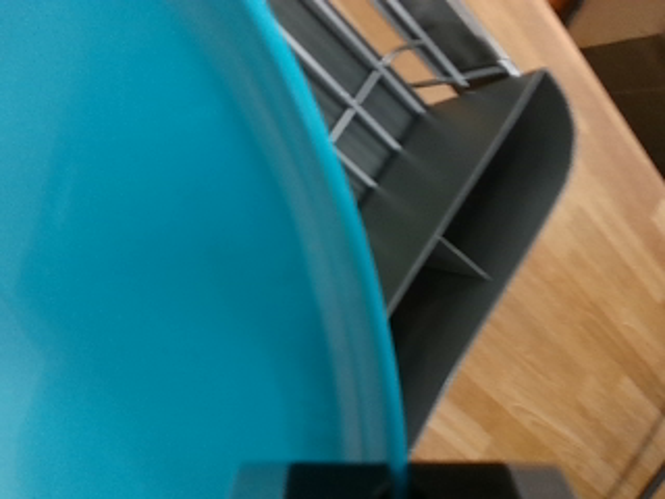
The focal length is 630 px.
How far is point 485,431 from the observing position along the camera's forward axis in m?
0.556

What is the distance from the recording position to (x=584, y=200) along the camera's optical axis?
59.0cm

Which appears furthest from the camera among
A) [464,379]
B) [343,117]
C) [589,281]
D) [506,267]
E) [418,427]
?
[589,281]

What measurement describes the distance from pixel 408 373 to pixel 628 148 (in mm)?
393

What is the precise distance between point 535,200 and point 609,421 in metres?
0.375

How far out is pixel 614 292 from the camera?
0.624 m

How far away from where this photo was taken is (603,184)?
60.0cm

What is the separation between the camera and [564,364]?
1.966 ft

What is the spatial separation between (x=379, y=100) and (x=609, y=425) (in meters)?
0.424

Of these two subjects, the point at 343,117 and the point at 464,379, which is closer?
the point at 343,117

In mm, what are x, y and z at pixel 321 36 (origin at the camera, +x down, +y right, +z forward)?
(-137, -14, 411)

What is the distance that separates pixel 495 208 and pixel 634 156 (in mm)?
300

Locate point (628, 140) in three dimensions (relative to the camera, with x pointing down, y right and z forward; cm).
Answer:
(-10.3, 27.3, 61.2)

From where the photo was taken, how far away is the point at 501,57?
36.8 centimetres

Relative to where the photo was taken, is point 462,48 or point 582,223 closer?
point 462,48

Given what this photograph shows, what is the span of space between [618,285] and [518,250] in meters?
0.326

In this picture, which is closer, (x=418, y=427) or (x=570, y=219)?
(x=418, y=427)

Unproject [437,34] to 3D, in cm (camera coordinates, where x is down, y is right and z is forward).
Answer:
(-13.1, 5.7, 39.0)

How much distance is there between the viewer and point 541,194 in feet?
1.202

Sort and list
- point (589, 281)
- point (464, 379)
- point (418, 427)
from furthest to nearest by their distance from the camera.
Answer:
point (589, 281) → point (464, 379) → point (418, 427)

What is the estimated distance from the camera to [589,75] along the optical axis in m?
0.578

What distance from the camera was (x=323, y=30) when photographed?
41.2 cm

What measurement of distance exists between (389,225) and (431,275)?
49 millimetres
